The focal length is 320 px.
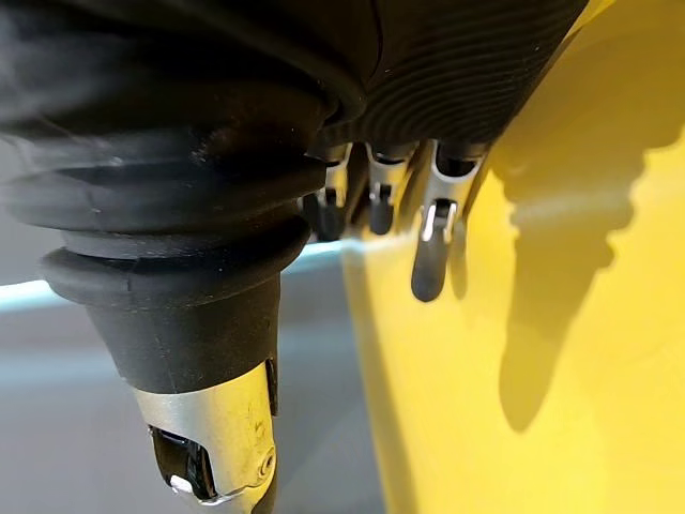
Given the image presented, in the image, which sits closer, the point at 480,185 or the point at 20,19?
the point at 20,19

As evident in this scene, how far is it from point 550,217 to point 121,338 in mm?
132

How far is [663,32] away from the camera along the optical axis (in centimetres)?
5.5

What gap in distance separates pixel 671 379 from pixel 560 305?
0.048 m

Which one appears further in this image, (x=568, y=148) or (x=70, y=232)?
(x=568, y=148)

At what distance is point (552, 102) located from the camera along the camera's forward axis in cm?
10.5

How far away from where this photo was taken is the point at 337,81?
5.8cm

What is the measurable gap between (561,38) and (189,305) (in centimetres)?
9.5

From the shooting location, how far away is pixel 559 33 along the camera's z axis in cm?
6.6

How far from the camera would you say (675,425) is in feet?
0.235

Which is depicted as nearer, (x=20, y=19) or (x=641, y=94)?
(x=20, y=19)

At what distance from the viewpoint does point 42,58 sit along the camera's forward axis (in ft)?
0.125

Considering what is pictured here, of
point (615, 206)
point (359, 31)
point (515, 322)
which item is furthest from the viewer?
point (515, 322)

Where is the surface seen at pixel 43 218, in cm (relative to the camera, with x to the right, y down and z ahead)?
(-4.8, -0.9, 5.3)

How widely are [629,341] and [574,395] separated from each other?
3.6 centimetres

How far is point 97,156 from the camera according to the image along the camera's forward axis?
47 mm

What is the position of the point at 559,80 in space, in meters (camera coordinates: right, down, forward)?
(0.064, -0.055, 0.091)

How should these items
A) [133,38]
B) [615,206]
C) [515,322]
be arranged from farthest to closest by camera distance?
[515,322] > [615,206] > [133,38]

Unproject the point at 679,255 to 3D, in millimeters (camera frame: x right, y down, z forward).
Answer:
(73, -4, 68)

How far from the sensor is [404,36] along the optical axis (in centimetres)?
6.3

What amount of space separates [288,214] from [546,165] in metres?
0.096

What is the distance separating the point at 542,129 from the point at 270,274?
10.7 centimetres

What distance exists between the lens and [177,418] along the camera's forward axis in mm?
74
